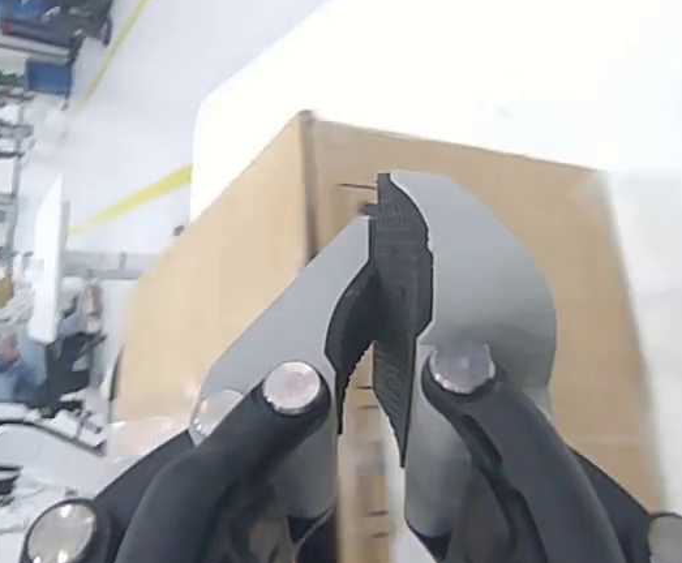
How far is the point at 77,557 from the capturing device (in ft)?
0.239

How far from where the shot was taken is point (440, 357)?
0.088 m

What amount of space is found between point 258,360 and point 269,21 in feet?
8.281

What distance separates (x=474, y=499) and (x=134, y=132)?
426.4cm

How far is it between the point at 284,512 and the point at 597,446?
0.210m

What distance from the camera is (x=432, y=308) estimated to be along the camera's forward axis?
3.79 inches

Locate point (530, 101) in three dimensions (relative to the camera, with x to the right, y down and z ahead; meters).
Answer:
(0.114, -0.111, 0.368)

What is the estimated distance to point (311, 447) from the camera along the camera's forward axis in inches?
3.41

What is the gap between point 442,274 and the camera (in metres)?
0.098

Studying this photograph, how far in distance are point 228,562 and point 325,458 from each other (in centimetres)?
2.0

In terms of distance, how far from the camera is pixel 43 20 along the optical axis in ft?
18.008

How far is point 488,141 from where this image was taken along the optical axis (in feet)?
1.313

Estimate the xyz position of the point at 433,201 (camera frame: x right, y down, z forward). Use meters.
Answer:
(0.016, -0.014, 0.110)

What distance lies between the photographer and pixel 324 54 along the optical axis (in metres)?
0.612

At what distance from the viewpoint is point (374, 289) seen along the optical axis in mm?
115

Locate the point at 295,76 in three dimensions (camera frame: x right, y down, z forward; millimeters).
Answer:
(-55, -223, 665)
